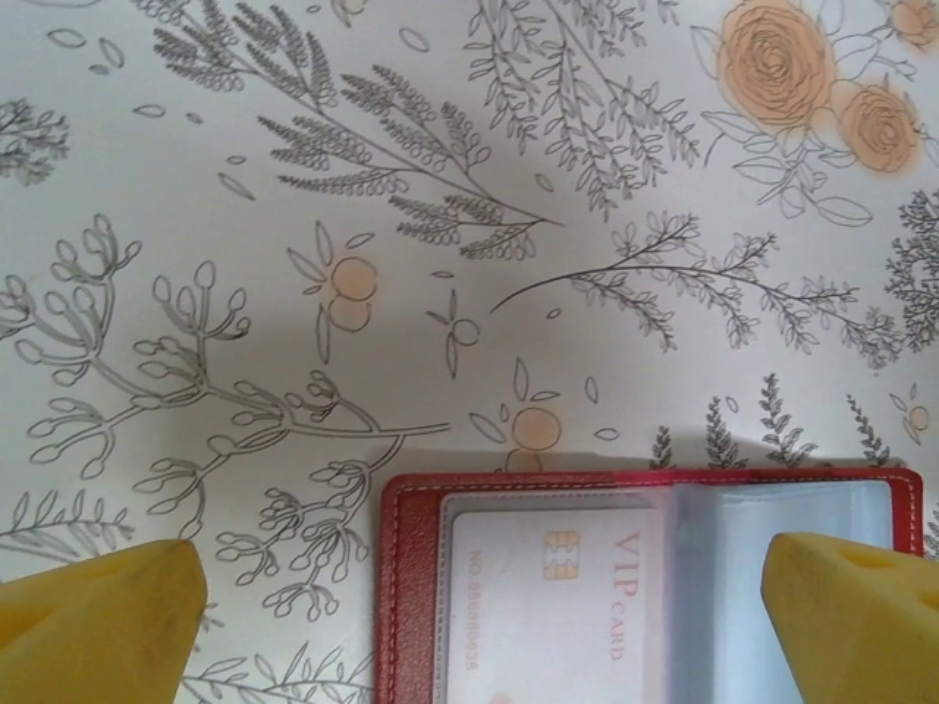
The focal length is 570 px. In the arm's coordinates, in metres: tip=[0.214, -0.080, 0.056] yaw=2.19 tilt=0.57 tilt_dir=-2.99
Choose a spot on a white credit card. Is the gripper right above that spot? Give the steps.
White credit card: at (555, 590)
Spot straight below the gripper: (432, 507)
Offset right in the image ≈ 0.032 m
Offset up in the image ≈ -0.023 m
Image right, in the arm's axes = (cos(yaw), sin(yaw)) = (cos(2.19), sin(2.19)) = (-0.580, 0.814)
Image up, in the arm's axes = (-sin(yaw), cos(yaw)) = (-0.814, -0.580)
Move = offset right × image right + offset up × image up = 0.032 × (-0.580, 0.814) + (-0.023) × (-0.814, -0.580) = (0.000, 0.039) m
Goal = tip + move = (0.214, -0.080) + (0.000, 0.039) = (0.214, -0.041) m
Length of the move = √(0.000² + 0.039²) = 0.039 m
Lined up (within 0.02 m)? 0.039 ≥ 0.02, so no
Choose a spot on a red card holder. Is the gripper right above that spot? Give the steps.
Red card holder: at (413, 499)
Spot straight below the gripper: (432, 507)
Offset right in the image ≈ -0.004 m
Offset up in the image ≈ 0.003 m
Image right, in the arm's axes = (cos(yaw), sin(yaw)) = (cos(2.19), sin(2.19)) = (-0.580, 0.814)
Image up, in the arm's axes = (-sin(yaw), cos(yaw)) = (-0.814, -0.580)
Move = offset right × image right + offset up × image up = -0.004 × (-0.580, 0.814) + 0.003 × (-0.814, -0.580) = (0.000, -0.005) m
Goal = tip + move = (0.214, -0.080) + (0.000, -0.005) = (0.214, -0.085) m
Length of the move = √(0.000² + (-0.005)²) = 0.005 m
Lined up (within 0.02 m)? 0.005 < 0.02, so yes
